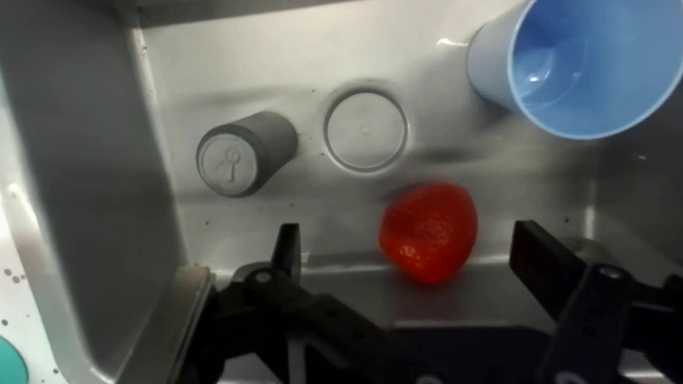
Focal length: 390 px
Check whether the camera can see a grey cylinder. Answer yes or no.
Yes

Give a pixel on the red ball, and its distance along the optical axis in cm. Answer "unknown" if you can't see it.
(429, 232), 17.0 centimetres

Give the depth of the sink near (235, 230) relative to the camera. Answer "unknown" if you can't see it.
21.4 centimetres

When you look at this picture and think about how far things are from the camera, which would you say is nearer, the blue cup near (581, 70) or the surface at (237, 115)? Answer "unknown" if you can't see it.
The blue cup near (581, 70)

